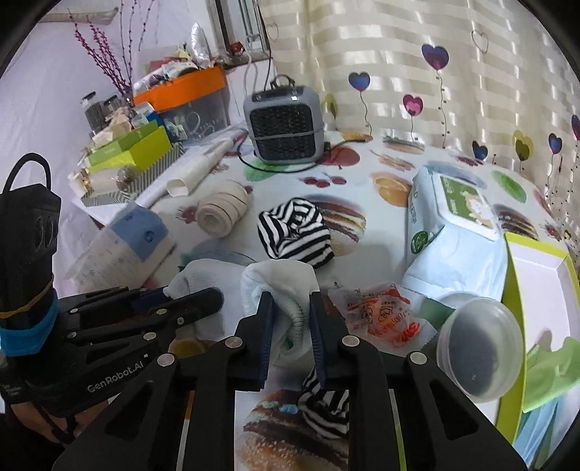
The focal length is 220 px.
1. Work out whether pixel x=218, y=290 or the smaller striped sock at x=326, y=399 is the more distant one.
Pixel x=218, y=290
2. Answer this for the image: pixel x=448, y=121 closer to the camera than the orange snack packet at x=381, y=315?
Nope
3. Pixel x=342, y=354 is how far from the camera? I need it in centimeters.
7.3cm
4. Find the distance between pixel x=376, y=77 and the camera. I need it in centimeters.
34.1cm
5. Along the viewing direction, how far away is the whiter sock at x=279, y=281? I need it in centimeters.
11.2cm
